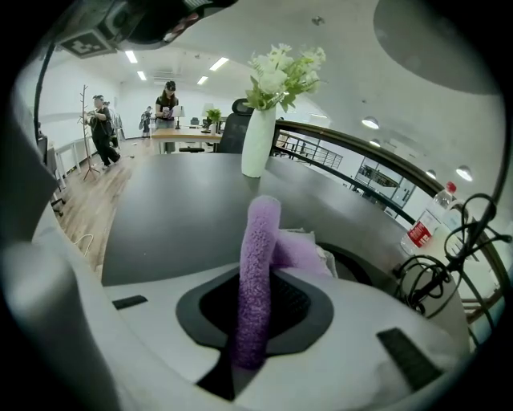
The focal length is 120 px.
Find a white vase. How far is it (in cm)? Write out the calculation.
Position in the image: (258, 145)
Edges: (244, 138), (272, 143)
Size in pixels = √((272 - 244)² + (143 - 138)²) = 28 px
True size ≈ 7.2 cm
Depth = focal length × true size / size in pixels = 120 × 7.2 / 28 = 30.9 cm
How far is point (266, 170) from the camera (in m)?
0.420
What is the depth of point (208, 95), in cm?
461.3
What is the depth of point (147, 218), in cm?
13.8
